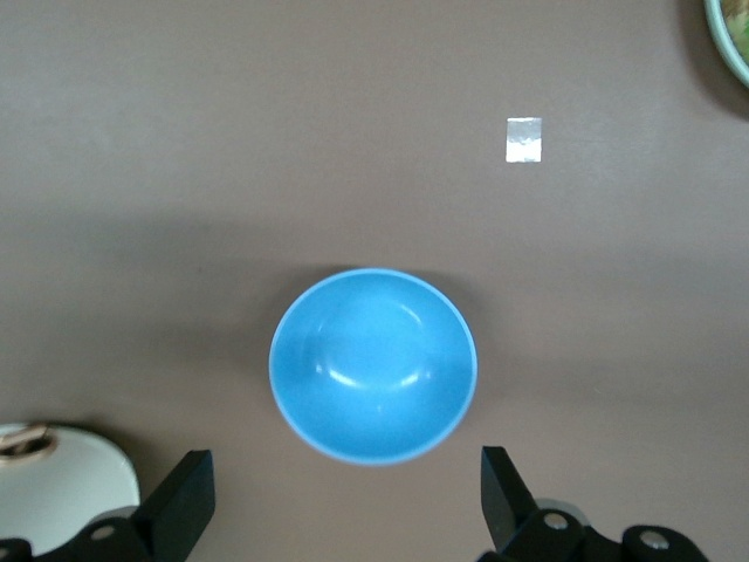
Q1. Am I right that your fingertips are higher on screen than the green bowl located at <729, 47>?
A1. No.

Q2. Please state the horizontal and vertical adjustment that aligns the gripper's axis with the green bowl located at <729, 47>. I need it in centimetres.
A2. It's 23.0 cm to the right and 20.0 cm up.

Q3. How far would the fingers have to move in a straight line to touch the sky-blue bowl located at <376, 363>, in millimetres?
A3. roughly 174 mm

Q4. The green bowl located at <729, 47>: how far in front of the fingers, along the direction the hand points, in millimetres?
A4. Still 136 mm.

